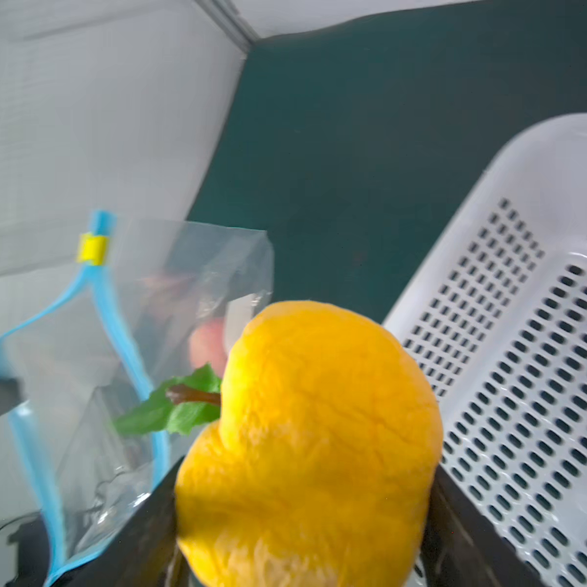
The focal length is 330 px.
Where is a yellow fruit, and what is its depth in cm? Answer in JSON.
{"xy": [304, 482], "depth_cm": 6.9}
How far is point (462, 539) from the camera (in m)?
0.068
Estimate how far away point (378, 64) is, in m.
0.435
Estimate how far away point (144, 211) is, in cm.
63.2
